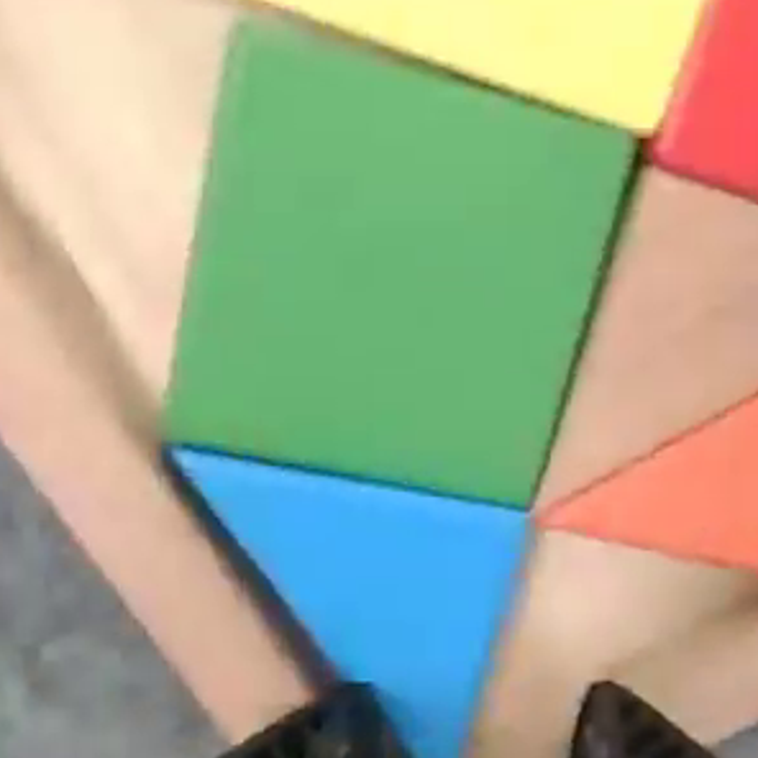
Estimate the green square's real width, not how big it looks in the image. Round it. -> 0.04 meters
